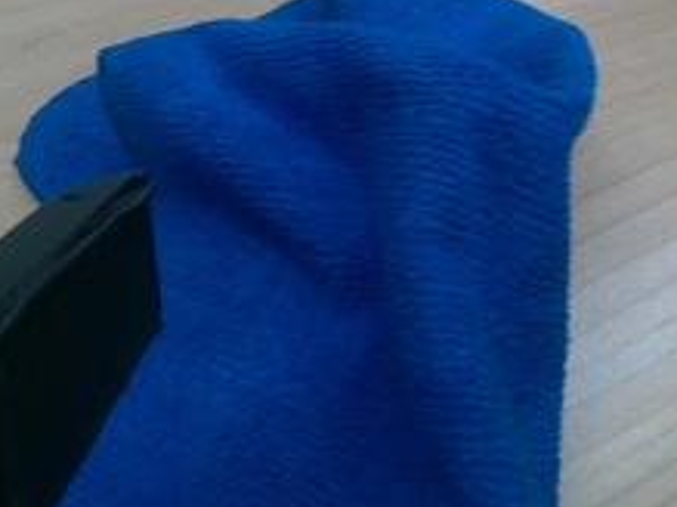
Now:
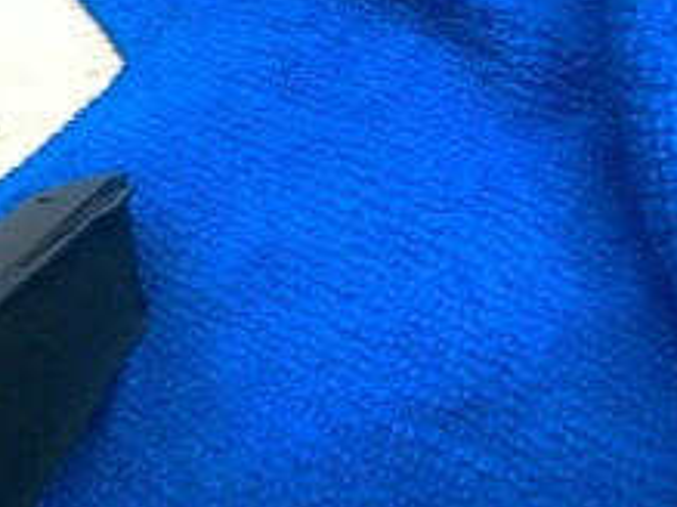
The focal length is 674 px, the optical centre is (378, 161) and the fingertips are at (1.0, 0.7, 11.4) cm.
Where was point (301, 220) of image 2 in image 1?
[197, 385]
